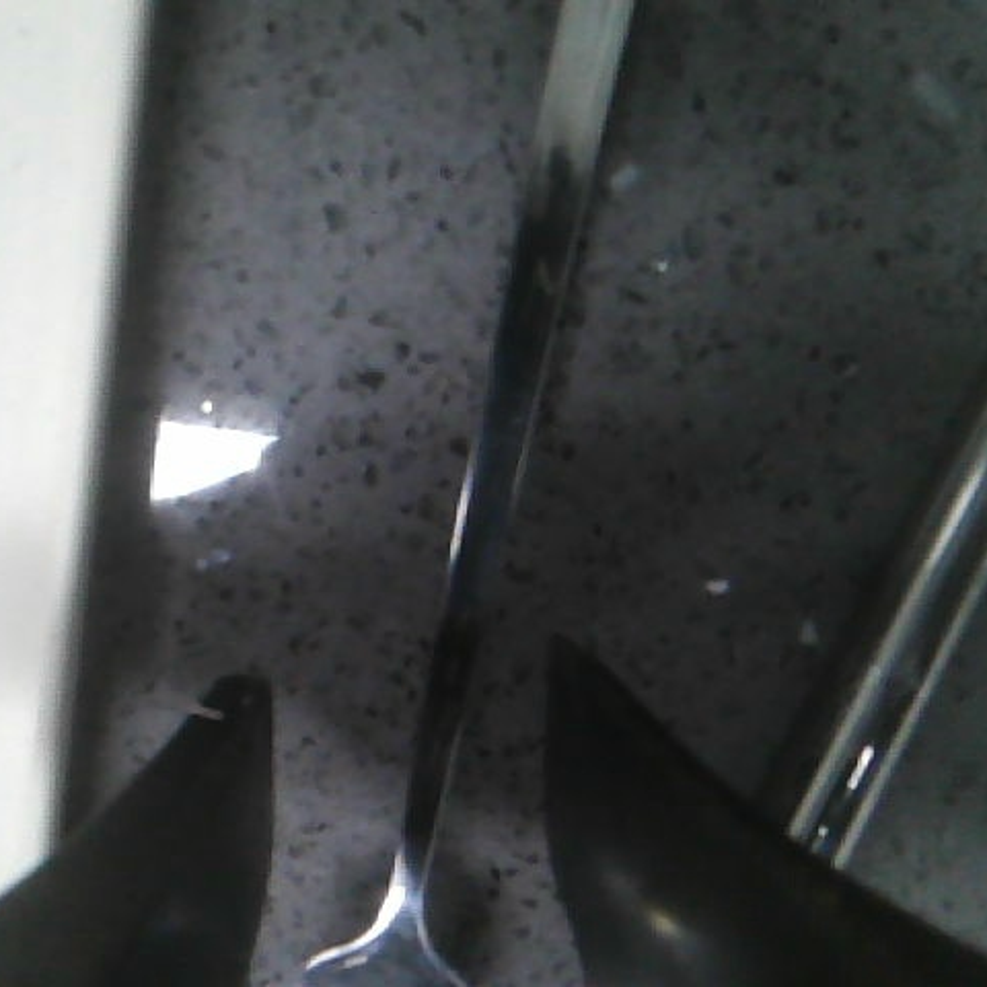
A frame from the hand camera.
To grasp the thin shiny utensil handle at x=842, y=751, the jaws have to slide right.
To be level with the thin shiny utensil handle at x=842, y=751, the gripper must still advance 20 mm.
